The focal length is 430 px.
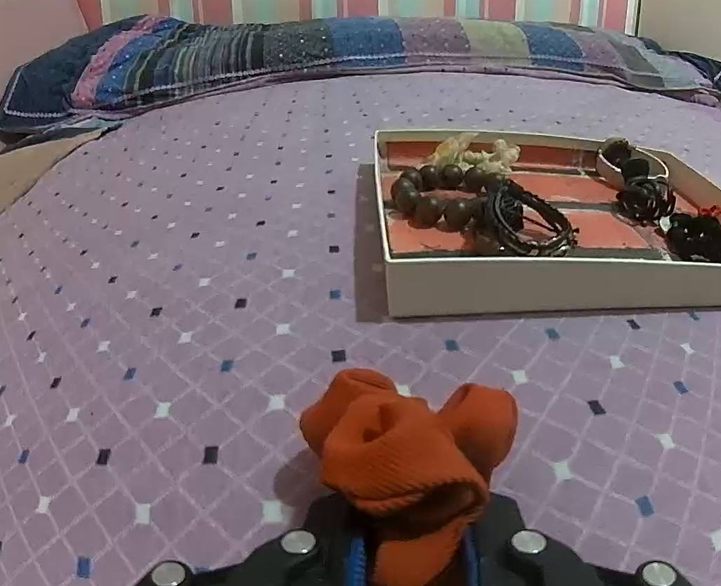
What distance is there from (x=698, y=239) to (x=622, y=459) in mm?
225

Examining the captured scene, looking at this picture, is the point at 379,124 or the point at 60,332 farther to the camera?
the point at 379,124

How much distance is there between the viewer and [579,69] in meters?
0.953

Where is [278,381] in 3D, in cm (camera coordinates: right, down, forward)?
(-3.7, 3.9, 18.9)

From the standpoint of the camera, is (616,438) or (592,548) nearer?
(592,548)

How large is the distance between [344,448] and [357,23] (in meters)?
1.112

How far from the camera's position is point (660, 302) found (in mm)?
212

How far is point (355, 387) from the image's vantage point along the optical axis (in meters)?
0.115

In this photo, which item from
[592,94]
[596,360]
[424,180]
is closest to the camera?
[596,360]

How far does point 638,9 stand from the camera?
131.9cm

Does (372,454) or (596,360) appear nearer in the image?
(372,454)

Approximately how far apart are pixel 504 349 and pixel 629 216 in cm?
22.1

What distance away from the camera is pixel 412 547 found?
0.081m

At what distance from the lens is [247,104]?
74.5cm

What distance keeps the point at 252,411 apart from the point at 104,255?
23.1 centimetres

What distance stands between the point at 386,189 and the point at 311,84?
637 millimetres

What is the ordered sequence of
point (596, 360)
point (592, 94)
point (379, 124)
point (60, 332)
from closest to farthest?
point (596, 360)
point (60, 332)
point (379, 124)
point (592, 94)

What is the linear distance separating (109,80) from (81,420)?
1092 mm

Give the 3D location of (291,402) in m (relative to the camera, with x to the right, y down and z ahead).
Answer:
(-0.030, 0.046, 0.178)

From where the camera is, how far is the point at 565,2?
1.351 meters

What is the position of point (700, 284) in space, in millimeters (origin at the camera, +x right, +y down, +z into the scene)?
(203, -12, 204)

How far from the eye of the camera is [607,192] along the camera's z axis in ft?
1.169

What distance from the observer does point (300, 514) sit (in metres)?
0.135
